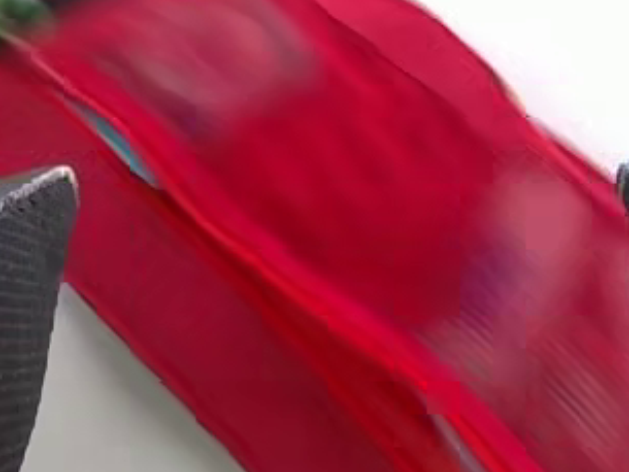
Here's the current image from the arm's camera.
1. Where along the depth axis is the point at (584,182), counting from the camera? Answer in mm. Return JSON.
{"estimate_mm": 307}
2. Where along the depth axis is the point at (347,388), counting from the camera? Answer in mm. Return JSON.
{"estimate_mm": 251}
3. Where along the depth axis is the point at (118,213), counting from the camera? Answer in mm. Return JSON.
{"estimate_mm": 265}
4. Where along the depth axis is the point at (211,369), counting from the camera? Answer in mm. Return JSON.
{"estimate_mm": 249}
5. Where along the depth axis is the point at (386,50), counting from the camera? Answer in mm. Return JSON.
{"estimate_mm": 315}
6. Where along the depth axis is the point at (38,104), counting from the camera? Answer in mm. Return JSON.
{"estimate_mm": 279}
